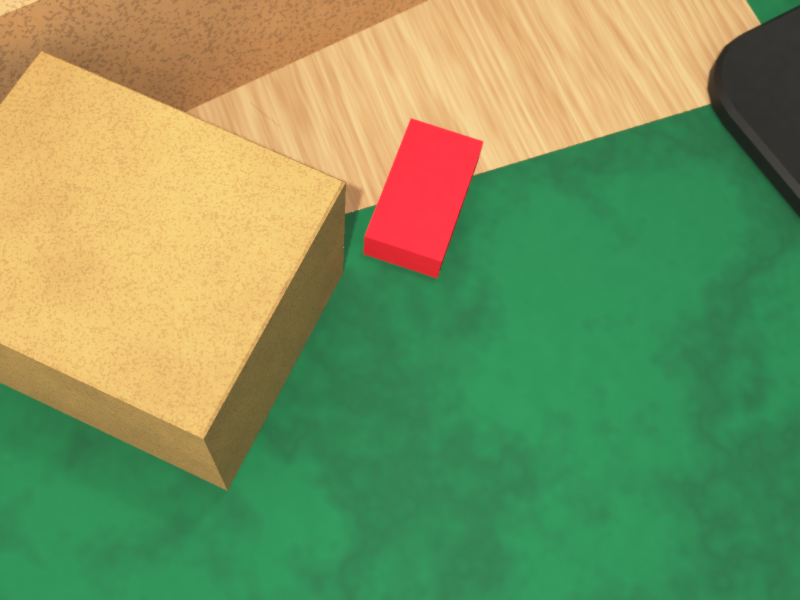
Work out how far the box at (155, 266) is from the camera's viewpoint. In inches, please.
=> Approximately 9 in.
What's the depth of the block at (422, 198) in this frame? In inches, please.
=> Approximately 12 in.
checking depth order, the surface at (143, 547) or the surface at (765, 144) nearer the camera?
=> The surface at (143, 547).
Depth comparison between the surface at (253, 151) and the surface at (369, 374): which is farther?
=> The surface at (369, 374).
Quick one: depth of the surface at (771, 320)? In inches, please.
=> Approximately 12 in.
Is distance camera to the surface at (206, 554) smaller than 5 in?
=> No.
What distance is the surface at (12, 202) from the camera at? In inches, please.
=> Approximately 10 in.
